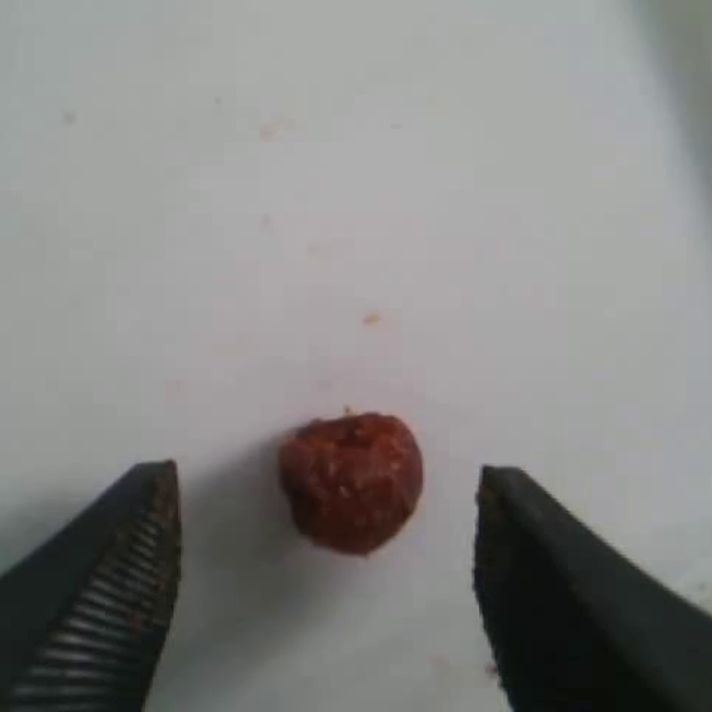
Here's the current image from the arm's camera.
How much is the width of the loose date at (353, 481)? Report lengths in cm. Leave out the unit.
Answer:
2.5
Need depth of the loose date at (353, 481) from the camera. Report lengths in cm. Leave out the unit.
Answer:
11.9
